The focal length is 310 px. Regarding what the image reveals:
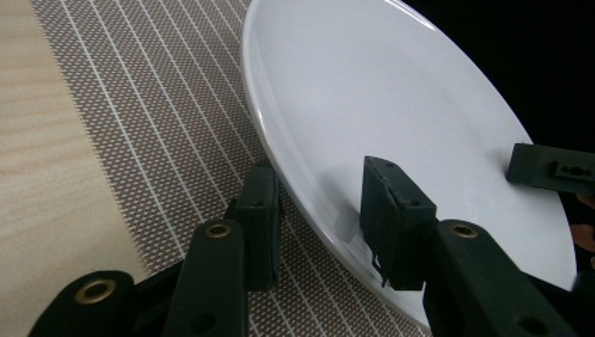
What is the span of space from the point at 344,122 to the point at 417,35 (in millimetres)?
108

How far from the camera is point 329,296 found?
0.459 feet

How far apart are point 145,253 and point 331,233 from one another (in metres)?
0.071

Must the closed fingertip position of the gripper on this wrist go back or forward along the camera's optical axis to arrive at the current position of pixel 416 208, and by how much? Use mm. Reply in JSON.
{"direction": "back", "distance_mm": 42}

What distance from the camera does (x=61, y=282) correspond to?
9.5 centimetres

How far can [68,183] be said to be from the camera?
109 mm

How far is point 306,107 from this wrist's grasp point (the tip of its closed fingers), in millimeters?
35

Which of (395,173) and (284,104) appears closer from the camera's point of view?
(395,173)

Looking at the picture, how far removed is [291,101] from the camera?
118 millimetres

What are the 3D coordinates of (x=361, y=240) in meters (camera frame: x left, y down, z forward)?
(-0.020, 0.022, 0.094)

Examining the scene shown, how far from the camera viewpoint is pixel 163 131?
139 mm

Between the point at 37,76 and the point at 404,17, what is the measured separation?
0.200 m

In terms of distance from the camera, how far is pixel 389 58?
0.600 ft

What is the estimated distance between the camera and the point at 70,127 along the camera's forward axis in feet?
0.392

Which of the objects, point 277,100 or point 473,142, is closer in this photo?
point 277,100

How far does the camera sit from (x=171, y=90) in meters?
0.153

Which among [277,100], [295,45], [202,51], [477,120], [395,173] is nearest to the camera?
[395,173]

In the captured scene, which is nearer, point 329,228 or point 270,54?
point 329,228

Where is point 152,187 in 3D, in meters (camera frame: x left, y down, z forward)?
(0.059, 0.008, 0.124)

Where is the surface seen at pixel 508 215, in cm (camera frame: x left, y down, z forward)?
(-11.8, 2.6, 16.8)

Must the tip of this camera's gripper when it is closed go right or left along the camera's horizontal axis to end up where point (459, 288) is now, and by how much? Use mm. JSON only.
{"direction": "right", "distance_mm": 20}

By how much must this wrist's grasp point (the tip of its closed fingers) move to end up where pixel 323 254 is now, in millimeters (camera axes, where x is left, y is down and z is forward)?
(-3, 35, 37)

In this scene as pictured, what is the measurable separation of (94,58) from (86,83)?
0.053 ft

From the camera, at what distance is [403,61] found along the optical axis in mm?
190

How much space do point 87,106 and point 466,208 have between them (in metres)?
0.186

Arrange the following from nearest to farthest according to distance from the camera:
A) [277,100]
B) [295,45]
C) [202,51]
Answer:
[277,100] < [295,45] < [202,51]

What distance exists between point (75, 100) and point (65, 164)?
31 millimetres
